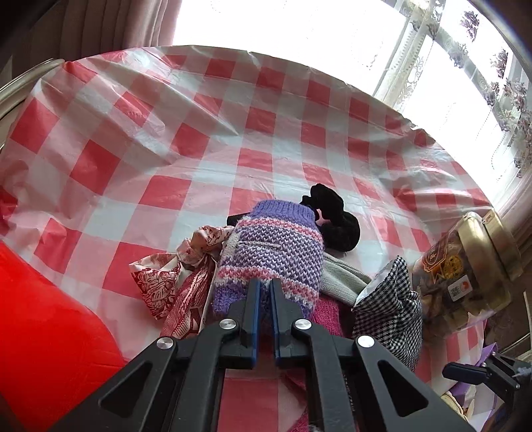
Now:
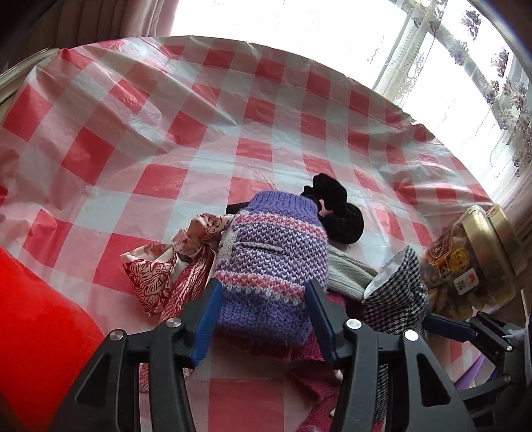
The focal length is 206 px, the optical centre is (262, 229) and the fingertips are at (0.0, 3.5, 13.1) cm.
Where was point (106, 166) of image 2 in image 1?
[112, 178]
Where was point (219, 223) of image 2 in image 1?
[220, 235]
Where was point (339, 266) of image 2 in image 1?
[334, 272]
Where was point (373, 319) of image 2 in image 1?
[364, 325]
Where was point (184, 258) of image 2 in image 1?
[188, 267]
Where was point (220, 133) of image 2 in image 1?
[222, 144]
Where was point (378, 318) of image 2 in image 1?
[368, 324]
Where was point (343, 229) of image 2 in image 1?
[339, 238]
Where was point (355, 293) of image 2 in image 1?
[348, 299]
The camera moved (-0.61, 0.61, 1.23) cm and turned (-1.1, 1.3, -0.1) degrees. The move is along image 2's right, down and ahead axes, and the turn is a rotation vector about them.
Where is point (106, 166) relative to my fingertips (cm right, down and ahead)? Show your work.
Same point in image 1: (112, 178)
Lens distortion: too large to triangulate
Estimated depth ≈ 18.9 cm
Right of the camera ≈ -19.1 cm
Down from the camera ≈ -7.6 cm
From the fingertips = (right, down, depth) - fingertips = (-19.1, -7.6, 18.9) - (0.0, 3.5, 13.1) = (-19.1, -11.1, 5.8) cm
Between the fingers? no
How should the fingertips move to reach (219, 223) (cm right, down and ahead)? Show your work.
Same point in image 1: (220, 235)
Lens distortion: small
Without the rotation = (220, 235) rotated by (1.1, -1.3, 0.1) degrees = (215, 231)
Shift in y = 231 - 223 = 8 px, too small to triangulate
Estimated depth ≈ 15.6 cm
Right of the camera = (x - centre x) · depth / focal length = (219 - 262) · 15.6 / 206 = -3.3 cm
Down from the camera = (y - centre y) · depth / focal length = (223 - 229) · 15.6 / 206 = -0.5 cm
From the fingertips = (right, down, depth) - fingertips = (-3.3, -0.5, 15.6) - (0.0, 3.5, 13.1) = (-3.3, -4.0, 2.5) cm
Between the fingers? no
